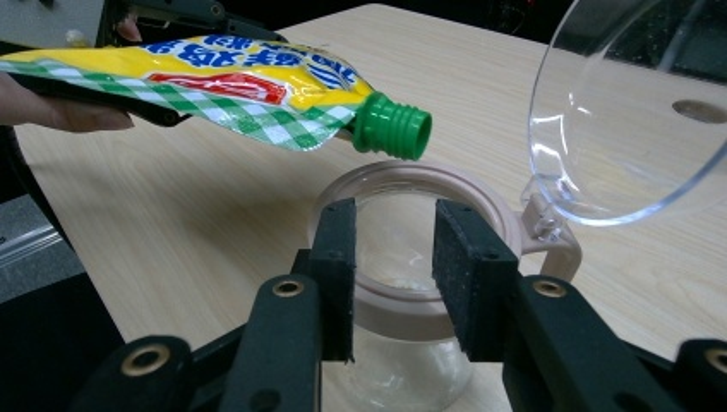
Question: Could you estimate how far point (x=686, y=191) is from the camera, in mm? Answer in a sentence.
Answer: The distance between the lens and point (x=686, y=191) is 83mm.

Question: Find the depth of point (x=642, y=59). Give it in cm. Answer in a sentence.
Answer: Point (x=642, y=59) lies at roughly 11.9cm from the camera.

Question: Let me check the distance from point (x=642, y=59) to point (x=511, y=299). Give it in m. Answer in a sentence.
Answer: The distance of point (x=642, y=59) from point (x=511, y=299) is about 0.100m.

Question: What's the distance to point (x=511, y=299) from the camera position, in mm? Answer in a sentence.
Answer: The camera sees point (x=511, y=299) at a depth of 74mm.

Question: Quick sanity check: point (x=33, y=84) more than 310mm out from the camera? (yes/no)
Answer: no

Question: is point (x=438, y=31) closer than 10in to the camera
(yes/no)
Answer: no

